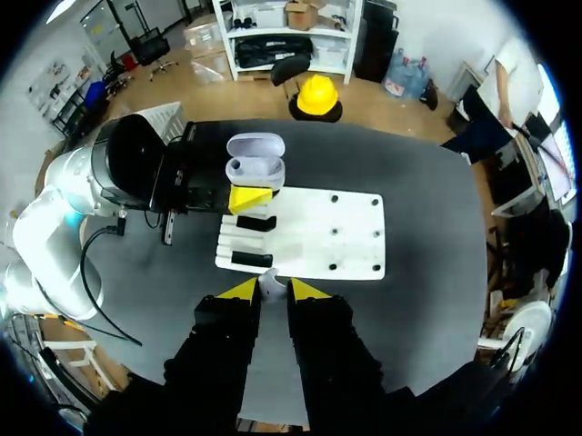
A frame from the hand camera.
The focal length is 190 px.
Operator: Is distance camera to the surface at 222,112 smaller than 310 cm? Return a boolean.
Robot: true
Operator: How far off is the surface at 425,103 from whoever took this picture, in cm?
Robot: about 144.0 cm
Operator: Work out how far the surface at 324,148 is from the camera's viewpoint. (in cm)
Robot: about 39.0 cm
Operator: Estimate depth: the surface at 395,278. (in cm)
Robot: about 29.2 cm
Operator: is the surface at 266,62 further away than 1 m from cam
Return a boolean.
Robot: true
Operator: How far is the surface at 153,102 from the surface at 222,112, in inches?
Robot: about 44.9 in
